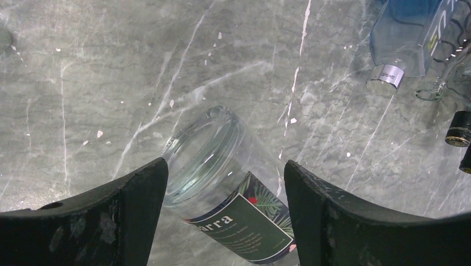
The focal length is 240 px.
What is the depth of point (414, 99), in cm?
38.9
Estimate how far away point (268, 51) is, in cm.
26.3
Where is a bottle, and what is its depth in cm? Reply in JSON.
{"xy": [412, 21], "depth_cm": 24.9}
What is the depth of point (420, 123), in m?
0.40
